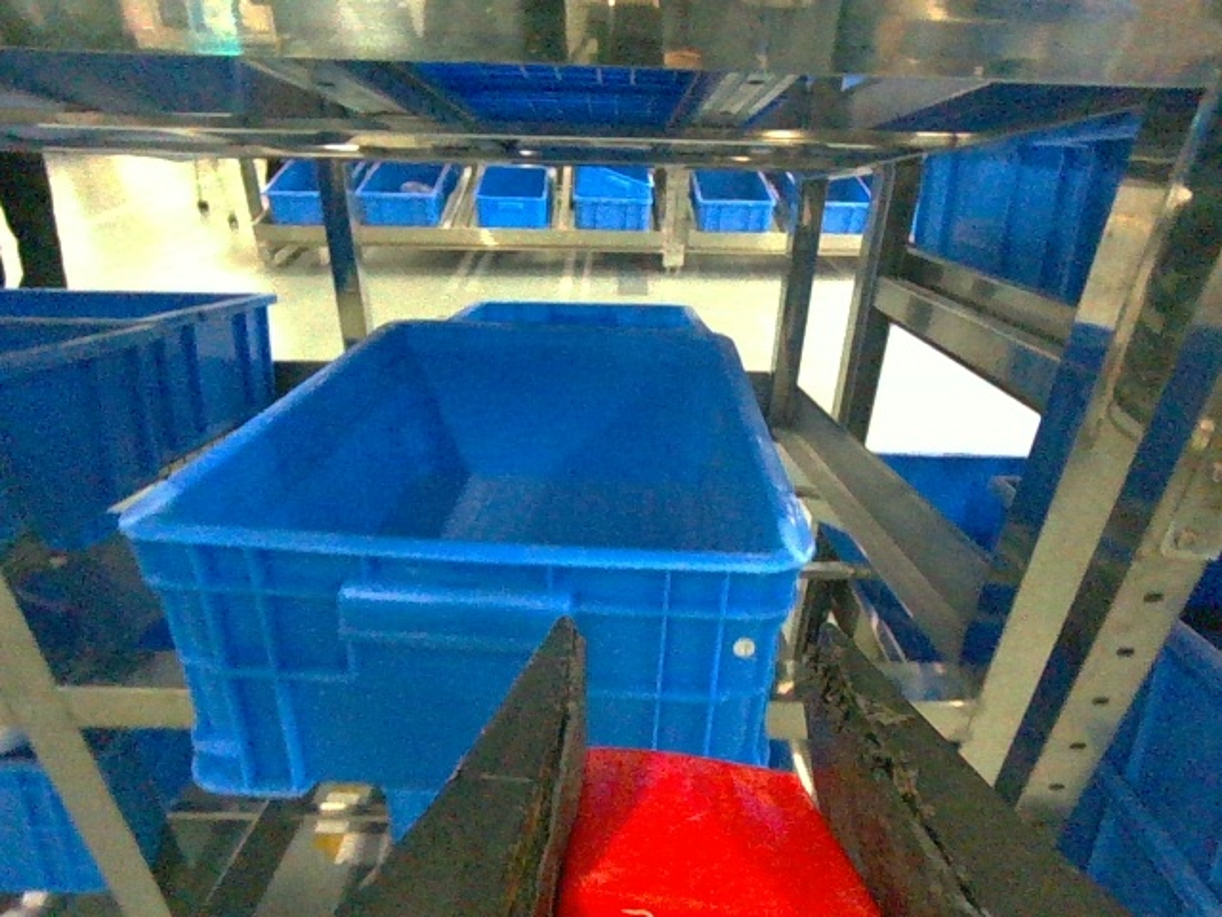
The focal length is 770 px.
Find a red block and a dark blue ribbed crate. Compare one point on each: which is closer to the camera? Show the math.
Red block: pixel (688, 841), depth ≈ 7.8 cm
Dark blue ribbed crate: pixel (478, 516), depth ≈ 71.8 cm
Comparison: 7.8 < 71.8
Answer: red block
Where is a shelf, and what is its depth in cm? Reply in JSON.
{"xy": [1108, 574], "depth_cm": 51.1}
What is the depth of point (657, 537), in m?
0.691
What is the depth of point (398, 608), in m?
0.339
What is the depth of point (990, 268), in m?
0.885
